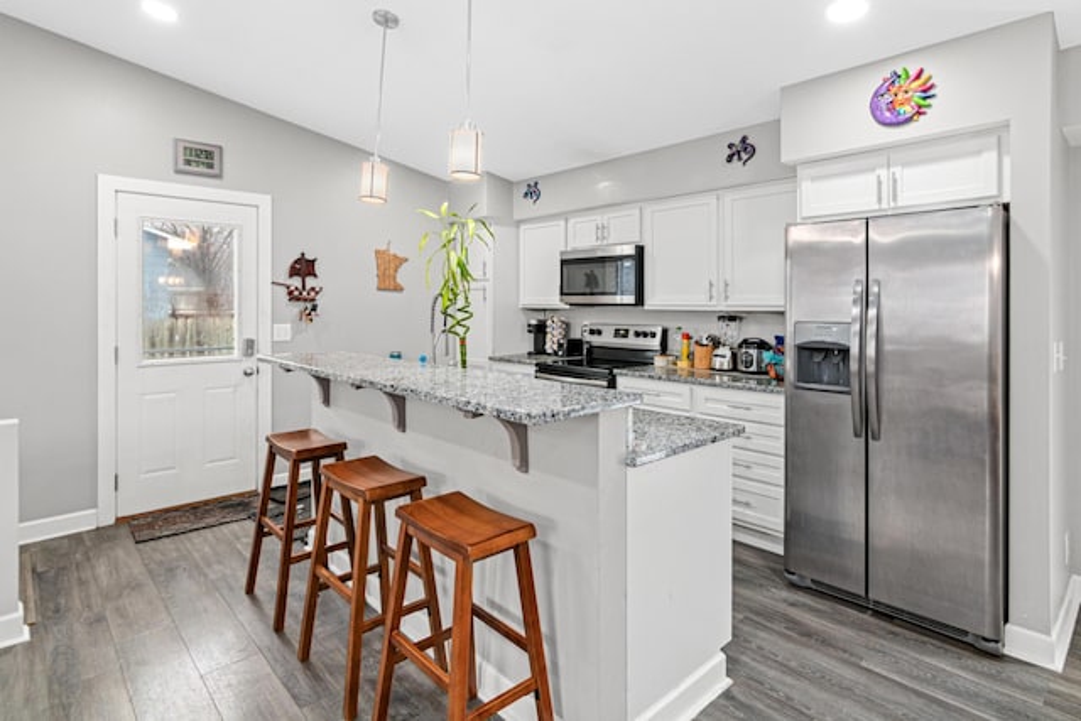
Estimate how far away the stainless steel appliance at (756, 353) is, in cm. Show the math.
Edges: (753, 337), (753, 374)
Real size ≈ 23.8 cm
Apparent size = 374 − 337 = 37 px
Focal length ≈ 600 px
Depth = focal length × real size ÷ apparent size = 600 × 23.8 ÷ 37 = 385.9 cm
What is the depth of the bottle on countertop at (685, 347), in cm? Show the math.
Edges: (686, 330), (683, 368)
Real size ≈ 26.5 cm
Apparent size = √((686 − 683)² + (368 − 330)²) = 38 px
Depth = focal length × real size ÷ apparent size = 600 × 26.5 ÷ 38 = 418.4 cm
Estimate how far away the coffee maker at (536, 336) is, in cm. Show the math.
Edges: (537, 318), (537, 355)
Real size ≈ 33.0 cm
Apparent size = 355 − 318 = 37 px
Depth = focal length × real size ÷ apparent size = 600 × 33.0 ÷ 37 = 535.1 cm
